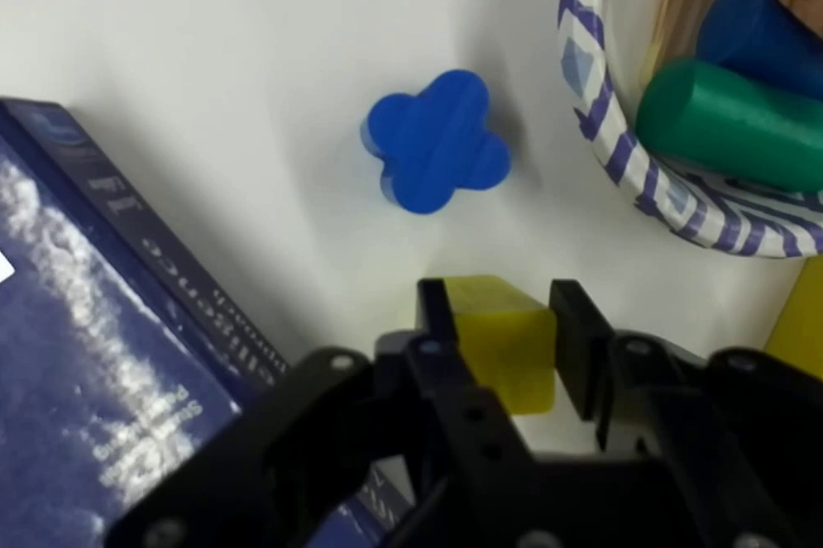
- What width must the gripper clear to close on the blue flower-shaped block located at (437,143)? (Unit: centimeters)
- 3.4 cm
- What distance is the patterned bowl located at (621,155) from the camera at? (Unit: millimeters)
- 187 mm
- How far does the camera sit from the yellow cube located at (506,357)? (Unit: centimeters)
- 16.2 cm
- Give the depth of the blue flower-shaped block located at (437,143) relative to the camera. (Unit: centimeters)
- 17.9 cm
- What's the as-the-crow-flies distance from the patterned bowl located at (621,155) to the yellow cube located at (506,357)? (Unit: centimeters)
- 7.5 cm
